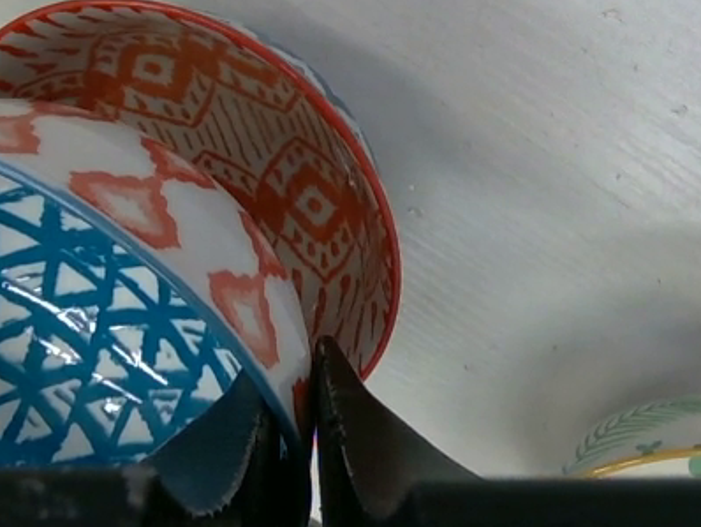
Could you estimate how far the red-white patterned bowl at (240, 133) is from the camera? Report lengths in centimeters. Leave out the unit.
17.4
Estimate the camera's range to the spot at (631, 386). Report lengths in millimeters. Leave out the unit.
217
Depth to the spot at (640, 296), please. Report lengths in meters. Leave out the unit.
0.201
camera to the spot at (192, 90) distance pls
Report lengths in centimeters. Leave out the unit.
17.1
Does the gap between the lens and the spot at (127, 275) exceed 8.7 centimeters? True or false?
True.
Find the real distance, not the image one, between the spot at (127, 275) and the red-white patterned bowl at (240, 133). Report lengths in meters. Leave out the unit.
0.046
